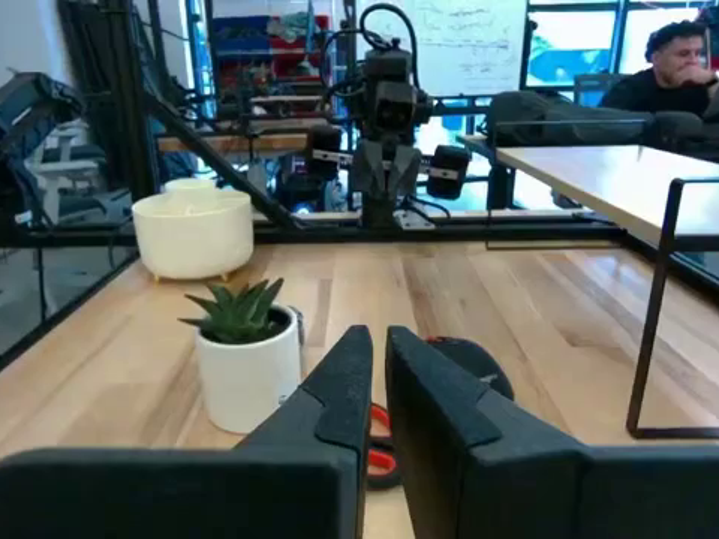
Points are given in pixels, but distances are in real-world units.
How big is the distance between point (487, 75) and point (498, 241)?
2973 millimetres

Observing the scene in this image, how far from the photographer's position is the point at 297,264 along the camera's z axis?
2.101ft

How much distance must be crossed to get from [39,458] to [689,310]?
0.587 meters

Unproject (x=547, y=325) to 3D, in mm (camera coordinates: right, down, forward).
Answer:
(180, 54, 474)

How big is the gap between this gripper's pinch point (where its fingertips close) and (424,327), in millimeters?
373

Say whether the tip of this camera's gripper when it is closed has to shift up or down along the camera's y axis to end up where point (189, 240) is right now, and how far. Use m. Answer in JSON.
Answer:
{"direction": "up", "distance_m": 0.054}

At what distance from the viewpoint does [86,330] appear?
1.563ft

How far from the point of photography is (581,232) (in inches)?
28.18

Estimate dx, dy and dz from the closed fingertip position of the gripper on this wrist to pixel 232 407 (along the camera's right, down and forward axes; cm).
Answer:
(-9.8, 8.1, 23.6)

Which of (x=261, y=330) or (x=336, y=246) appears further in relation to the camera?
(x=336, y=246)

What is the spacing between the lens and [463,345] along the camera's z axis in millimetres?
405

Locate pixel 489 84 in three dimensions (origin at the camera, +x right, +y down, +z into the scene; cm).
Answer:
(87.8, -125.8, 333.1)

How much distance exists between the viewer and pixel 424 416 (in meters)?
0.073

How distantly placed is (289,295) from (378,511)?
1.006 ft

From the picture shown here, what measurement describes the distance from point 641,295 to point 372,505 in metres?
0.401

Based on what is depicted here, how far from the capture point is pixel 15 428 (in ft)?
1.125

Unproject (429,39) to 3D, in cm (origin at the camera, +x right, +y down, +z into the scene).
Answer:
(45.3, -150.5, 319.2)

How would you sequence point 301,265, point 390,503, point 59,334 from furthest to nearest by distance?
point 301,265, point 59,334, point 390,503

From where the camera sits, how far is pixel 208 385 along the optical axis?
349 mm

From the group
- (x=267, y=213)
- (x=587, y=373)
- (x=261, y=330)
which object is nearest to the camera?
(x=261, y=330)

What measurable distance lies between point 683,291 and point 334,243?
43.6 centimetres

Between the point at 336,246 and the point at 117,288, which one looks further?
the point at 336,246

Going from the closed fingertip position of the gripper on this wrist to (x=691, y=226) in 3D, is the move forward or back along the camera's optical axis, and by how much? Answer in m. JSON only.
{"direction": "forward", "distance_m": 0.203}

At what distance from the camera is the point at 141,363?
1.377 feet

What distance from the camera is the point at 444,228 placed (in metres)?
0.718

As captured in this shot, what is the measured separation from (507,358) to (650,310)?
0.424 feet

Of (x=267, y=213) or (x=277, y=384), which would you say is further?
(x=267, y=213)
